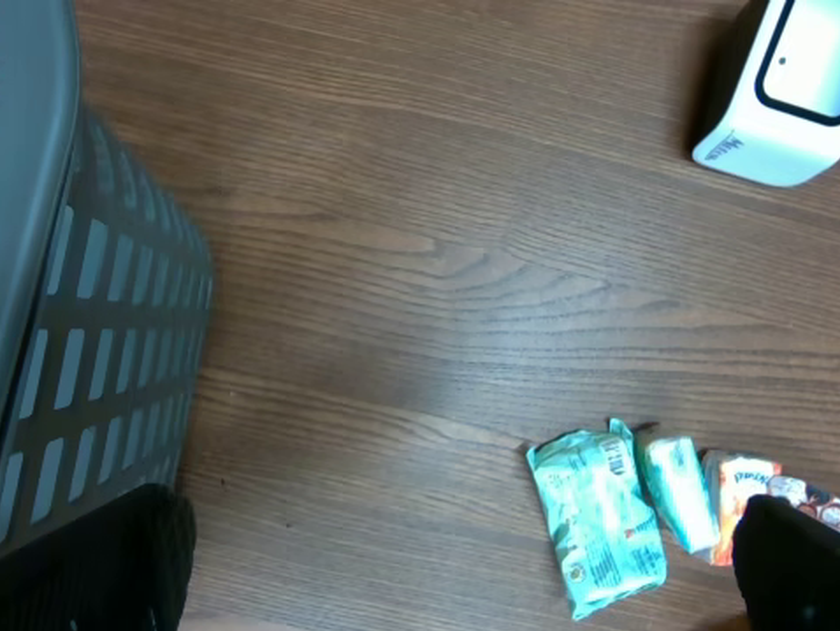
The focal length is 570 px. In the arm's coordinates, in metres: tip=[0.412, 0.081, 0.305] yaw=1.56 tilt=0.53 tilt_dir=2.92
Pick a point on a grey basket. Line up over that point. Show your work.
Grey basket: pixel (94, 378)
Going straight down, the gripper lands at: (404, 390)
Gap right in the image: about -0.114 m
Gap up in the image: about 0.017 m
Image right, in the arm's axes = (cos(yaw), sin(yaw)) = (cos(1.56), sin(1.56)) = (0.011, 1.000)
Image up, in the arm's axes = (-sin(yaw), cos(yaw)) = (-1.000, 0.011)
Move = gap right * image right + gap up * image up = -0.114 * (0.011, 1.000) + 0.017 * (-1.000, 0.011) = (-0.018, -0.114) m
New position = tip + move = (0.412, 0.081) + (-0.018, -0.114) = (0.394, -0.033) m
Length of the move = sqrt((-0.018)^2 + (-0.114)^2) = 0.115 m
Lined up to begin with (within 0.02 m)? 0.115 >= 0.02, so no
